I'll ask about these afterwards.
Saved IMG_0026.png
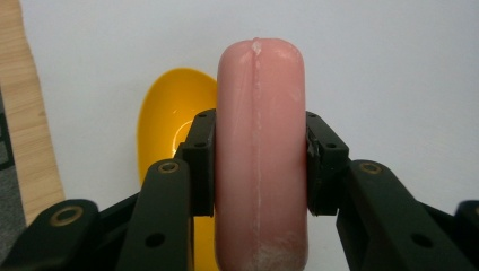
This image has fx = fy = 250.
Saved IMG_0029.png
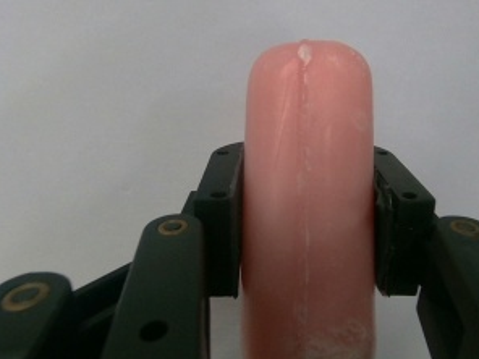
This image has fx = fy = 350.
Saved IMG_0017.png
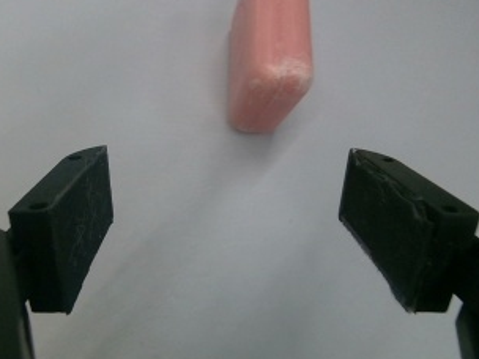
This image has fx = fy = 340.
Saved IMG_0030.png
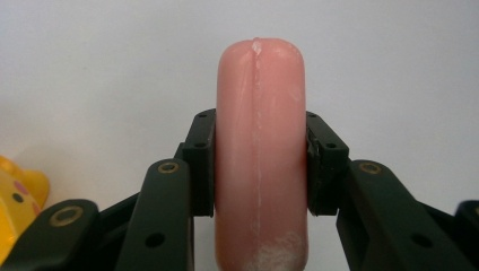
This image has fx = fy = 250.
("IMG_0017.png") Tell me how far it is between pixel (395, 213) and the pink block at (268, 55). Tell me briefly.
Roughly 9.1 cm.
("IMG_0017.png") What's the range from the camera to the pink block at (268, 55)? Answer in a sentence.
The camera is 14.9 cm from the pink block at (268, 55).
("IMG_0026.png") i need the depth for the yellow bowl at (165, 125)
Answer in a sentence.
I'd say 17.3 cm.
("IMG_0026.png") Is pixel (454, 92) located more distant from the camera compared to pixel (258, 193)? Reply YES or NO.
YES
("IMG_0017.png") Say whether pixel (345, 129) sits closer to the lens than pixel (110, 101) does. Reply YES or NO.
NO
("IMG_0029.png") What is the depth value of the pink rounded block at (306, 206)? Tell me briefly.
Roughly 8.0 cm.
